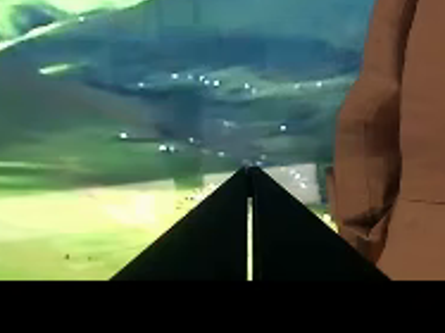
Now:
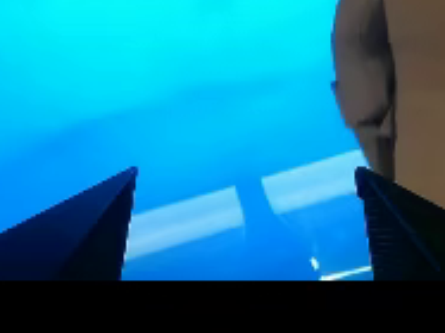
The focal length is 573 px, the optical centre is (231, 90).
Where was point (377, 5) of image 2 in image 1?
[392, 96]
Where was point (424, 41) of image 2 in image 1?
[436, 148]
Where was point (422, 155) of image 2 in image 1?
[408, 270]
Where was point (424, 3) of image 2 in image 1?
[444, 106]
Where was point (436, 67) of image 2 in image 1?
[443, 179]
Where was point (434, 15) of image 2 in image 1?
out of view
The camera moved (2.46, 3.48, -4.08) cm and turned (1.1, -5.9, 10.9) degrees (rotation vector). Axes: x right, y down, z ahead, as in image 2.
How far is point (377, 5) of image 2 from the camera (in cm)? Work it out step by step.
Match in image 1: (392, 96)
Lens distortion: small
Without the rotation = (392, 96) rotated by (-1.1, 5.9, -10.9) degrees = (457, 70)
Disparity in x = 457 - 377 = 80 px
Pixels from centre = 457 - 231 = 226 px
Depth = (focal length * move right - pixels from centre * move ahead) / disparity = (573 * 2.46 - 226 * (-4.08)) / 80 = (1409.58 - (-922.08)) / 80 = 2331.66 / 80 = 29.1 cm
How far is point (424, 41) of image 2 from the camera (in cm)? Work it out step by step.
Match in image 1: (436, 148)
Lens distortion: small
Without the rotation = (436, 148) rotated by (-1.1, 5.9, -10.9) degrees = (514, 114)
Disparity in x = 514 - 424 = 90 px
Pixels from centre = 514 - 231 = 283 px
Depth = (focal length * move right - pixels from centre * move ahead) / disparity = (573 * 2.46 - 283 * (-4.08)) / 90 = (1409.58 - (-1154.64)) / 90 = 2564.22 / 90 = 28.5 cm
